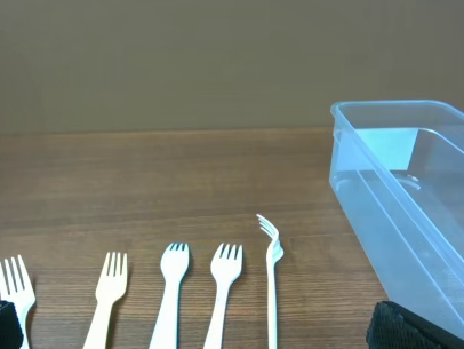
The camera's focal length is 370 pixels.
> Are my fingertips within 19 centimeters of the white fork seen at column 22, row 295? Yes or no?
No.
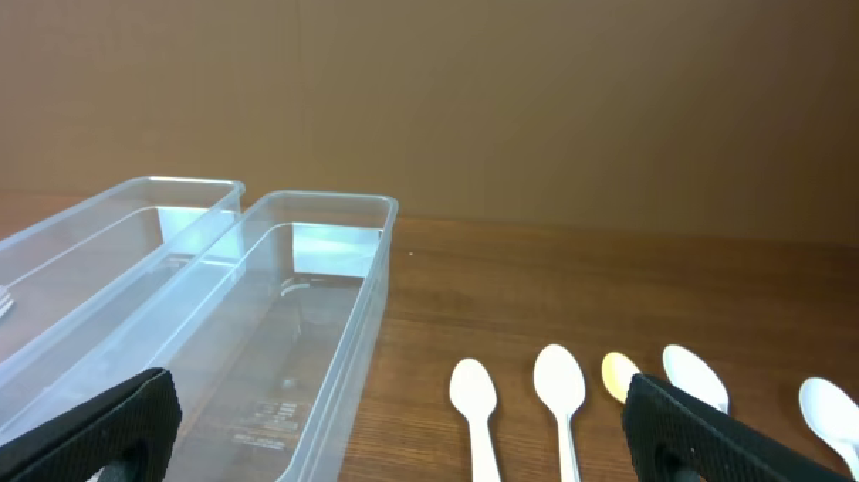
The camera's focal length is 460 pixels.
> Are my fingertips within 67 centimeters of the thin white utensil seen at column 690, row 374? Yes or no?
Yes.
